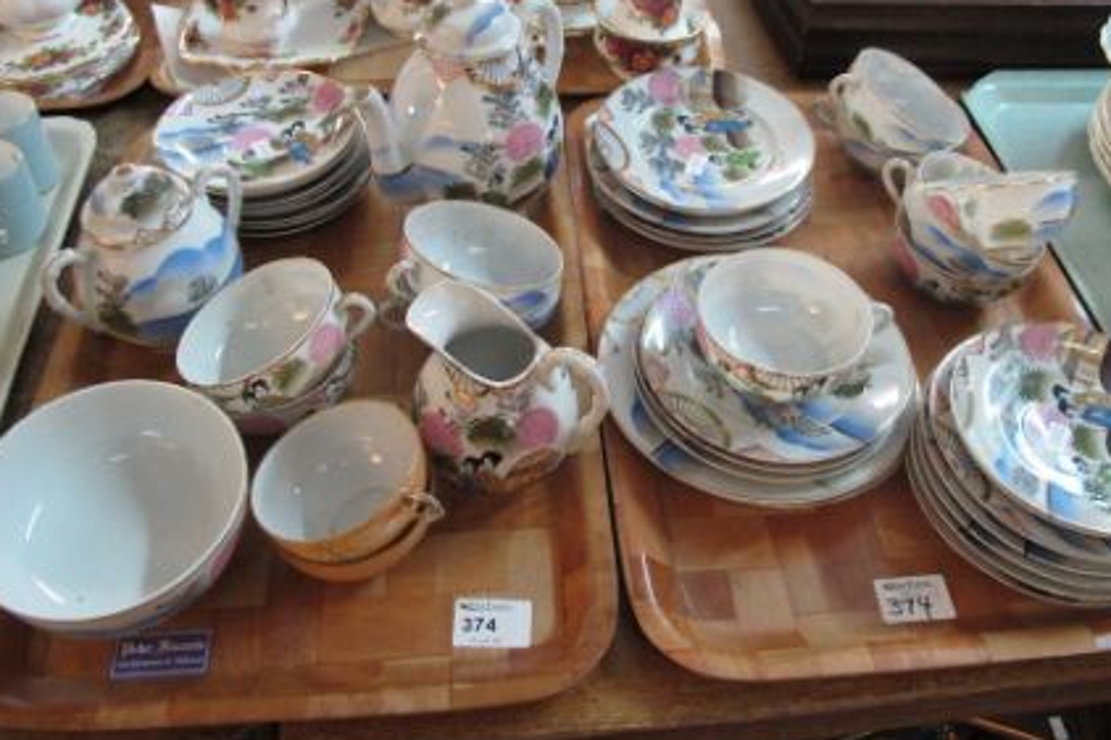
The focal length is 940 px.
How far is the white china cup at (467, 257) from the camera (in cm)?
83.6
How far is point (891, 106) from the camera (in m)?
1.008
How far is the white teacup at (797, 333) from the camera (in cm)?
79.7
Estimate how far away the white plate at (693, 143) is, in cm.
97.3
